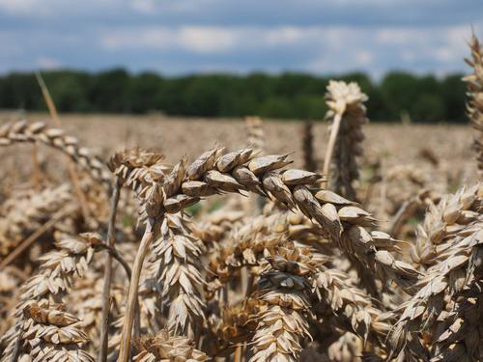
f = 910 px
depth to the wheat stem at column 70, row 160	25 in
